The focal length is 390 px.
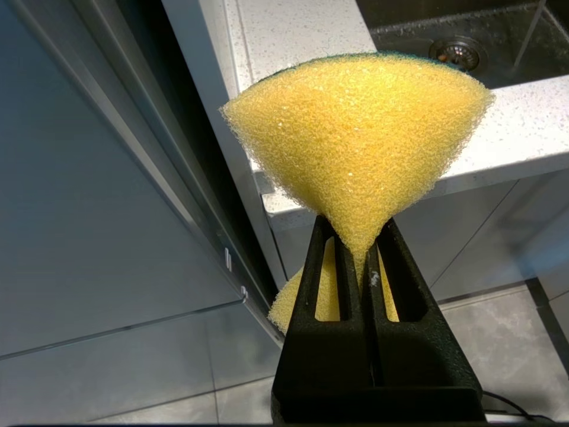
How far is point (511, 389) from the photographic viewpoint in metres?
0.852

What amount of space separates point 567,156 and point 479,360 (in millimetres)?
679

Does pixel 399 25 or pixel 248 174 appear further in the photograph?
pixel 399 25

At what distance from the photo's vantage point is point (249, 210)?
39.3 cm

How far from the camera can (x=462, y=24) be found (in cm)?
80.9

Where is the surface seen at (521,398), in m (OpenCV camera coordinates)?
(0.556, 0.435, 0.842)

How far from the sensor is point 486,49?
77.4 centimetres

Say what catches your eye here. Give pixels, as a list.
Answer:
- yellow sponge (356, 137)

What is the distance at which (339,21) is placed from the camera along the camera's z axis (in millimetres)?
498

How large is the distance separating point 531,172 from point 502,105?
0.082 m

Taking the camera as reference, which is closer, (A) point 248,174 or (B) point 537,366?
(A) point 248,174

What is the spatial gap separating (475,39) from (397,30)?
6.56 inches

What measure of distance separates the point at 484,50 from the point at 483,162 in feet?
1.753

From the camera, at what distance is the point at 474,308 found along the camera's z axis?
94.3 cm

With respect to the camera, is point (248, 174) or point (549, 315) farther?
point (549, 315)

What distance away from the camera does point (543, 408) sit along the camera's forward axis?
828 mm

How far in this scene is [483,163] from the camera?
38.0 centimetres

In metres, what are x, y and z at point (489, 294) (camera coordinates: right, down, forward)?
(0.536, 0.212, 0.955)
